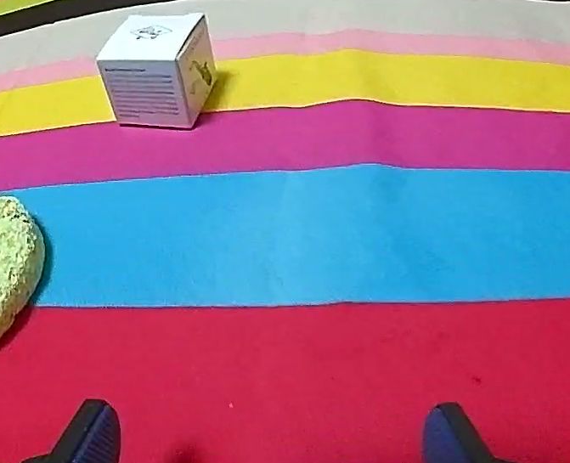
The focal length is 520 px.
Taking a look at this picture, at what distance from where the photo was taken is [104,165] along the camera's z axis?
0.23 m

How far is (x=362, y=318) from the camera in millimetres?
176

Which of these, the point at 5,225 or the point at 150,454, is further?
the point at 5,225

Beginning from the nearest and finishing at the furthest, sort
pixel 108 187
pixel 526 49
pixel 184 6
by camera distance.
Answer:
pixel 108 187 < pixel 526 49 < pixel 184 6

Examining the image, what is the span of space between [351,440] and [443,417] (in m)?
0.06

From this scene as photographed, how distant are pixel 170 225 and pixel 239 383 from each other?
0.243 feet

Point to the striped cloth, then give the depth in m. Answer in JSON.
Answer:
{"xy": [363, 234], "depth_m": 0.198}

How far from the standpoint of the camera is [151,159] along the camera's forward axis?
23.2 centimetres

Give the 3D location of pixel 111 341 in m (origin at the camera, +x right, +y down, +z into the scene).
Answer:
(-0.062, 0.039, 0.176)

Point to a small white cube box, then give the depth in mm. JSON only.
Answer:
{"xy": [158, 72], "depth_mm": 217}

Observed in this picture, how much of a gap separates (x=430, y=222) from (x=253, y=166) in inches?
3.05

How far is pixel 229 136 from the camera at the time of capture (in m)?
0.24

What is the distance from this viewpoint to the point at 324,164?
22.1 cm

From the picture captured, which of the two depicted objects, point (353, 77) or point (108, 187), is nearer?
point (108, 187)

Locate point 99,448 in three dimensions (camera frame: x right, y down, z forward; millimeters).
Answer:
(-38, 45, 97)

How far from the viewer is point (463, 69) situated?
0.26 meters

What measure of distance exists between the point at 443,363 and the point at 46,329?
0.14 meters

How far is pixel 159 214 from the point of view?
21.1 cm

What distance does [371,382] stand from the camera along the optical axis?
162mm
